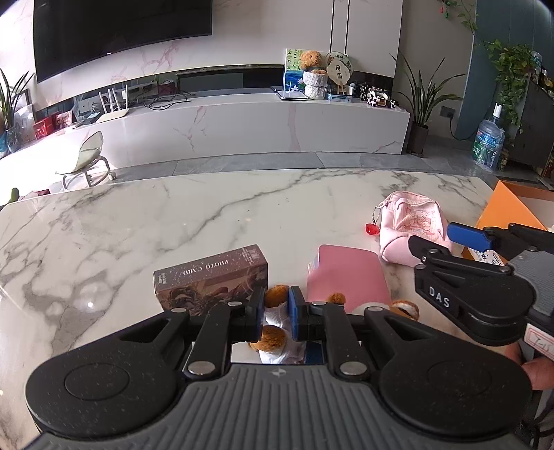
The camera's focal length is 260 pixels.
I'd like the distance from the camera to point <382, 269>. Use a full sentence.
Point <382, 269> appears at a camera distance of 0.8 feet.
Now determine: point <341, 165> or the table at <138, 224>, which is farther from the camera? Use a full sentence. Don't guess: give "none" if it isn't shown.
In this photo, of point <341, 165> and the table at <138, 224>, the more distant one is point <341, 165>.
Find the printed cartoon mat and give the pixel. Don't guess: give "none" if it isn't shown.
none
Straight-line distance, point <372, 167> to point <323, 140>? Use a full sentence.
Measured in 3D, the distance from point <372, 167> to point <323, 140> is 1.1 feet.
